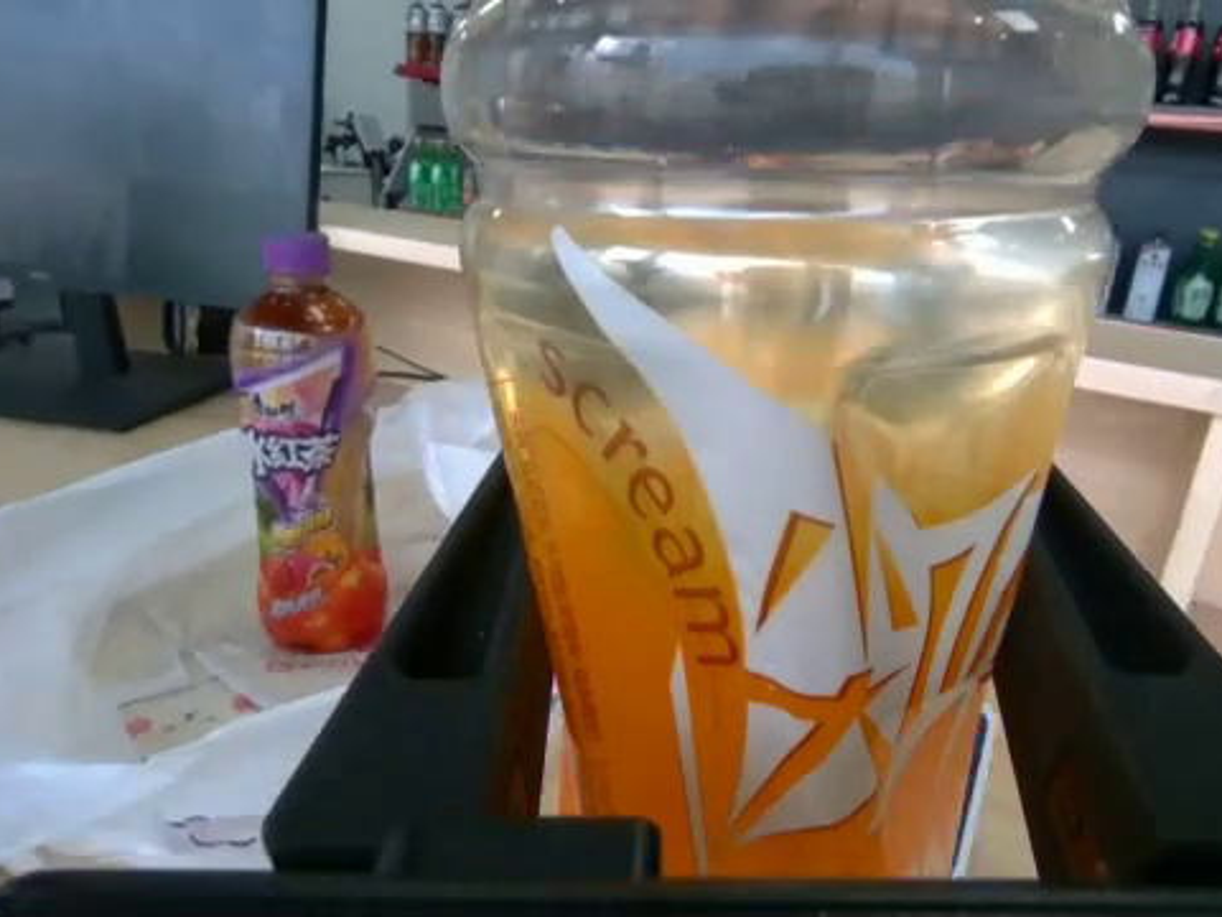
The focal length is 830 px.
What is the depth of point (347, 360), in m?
0.405
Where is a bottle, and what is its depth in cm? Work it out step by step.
Pixel: (311, 447)
Endpoints: (291, 239), (326, 653)
Size in the image = sqrt((326 - 291)^2 + (653 - 239)^2) = 415 px
Real size: about 21.6 cm
Depth = focal length * real size / size in the image = 830 * 21.6 / 415 = 43.2 cm
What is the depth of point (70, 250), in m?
0.748
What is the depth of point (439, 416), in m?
0.430
